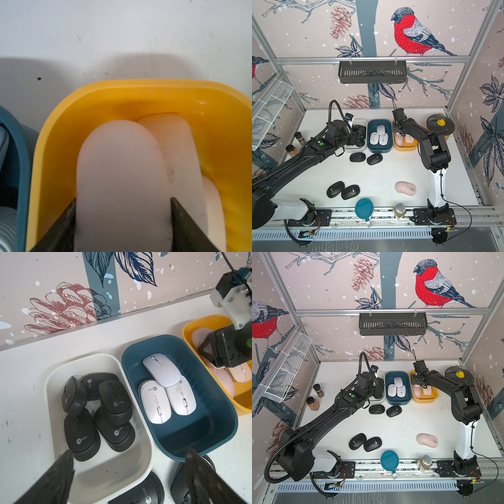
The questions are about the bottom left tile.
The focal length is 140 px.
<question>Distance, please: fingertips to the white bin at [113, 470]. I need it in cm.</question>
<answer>21.3 cm.</answer>
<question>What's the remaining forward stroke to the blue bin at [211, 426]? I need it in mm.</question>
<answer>163 mm.</answer>
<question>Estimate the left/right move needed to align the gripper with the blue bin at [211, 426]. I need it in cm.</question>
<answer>18.0 cm right.</answer>
